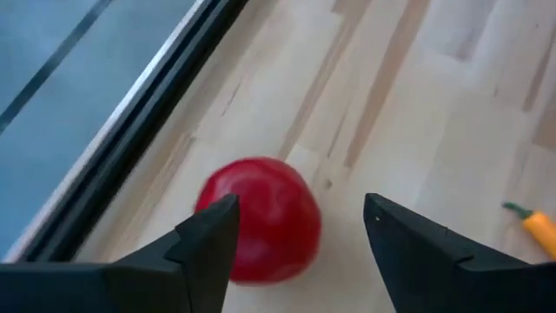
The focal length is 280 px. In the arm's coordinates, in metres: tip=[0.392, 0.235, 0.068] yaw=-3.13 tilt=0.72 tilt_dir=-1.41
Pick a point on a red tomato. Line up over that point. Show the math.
Red tomato: at (279, 209)
Spot straight below the gripper: (308, 218)
Gap right in the image ≈ -0.013 m
Gap up in the image ≈ 0.003 m
Image right, in the arm's axes = (cos(yaw), sin(yaw)) = (cos(-3.13), sin(-3.13)) = (-1.000, -0.012)
Image up, in the arm's axes = (-sin(yaw), cos(yaw)) = (0.012, -1.000)
Move = gap right × image right + gap up × image up = -0.013 × (-1.000, -0.012) + 0.003 × (0.012, -1.000) = (0.013, -0.003) m
Target = tip + move = (0.392, 0.235) + (0.013, -0.003) = (0.405, 0.232) m
Distance to move = √(0.013² + (-0.003)²) = 0.013 m
Lined up to begin with (within 0.02 m)? 0.013 < 0.02, so yes
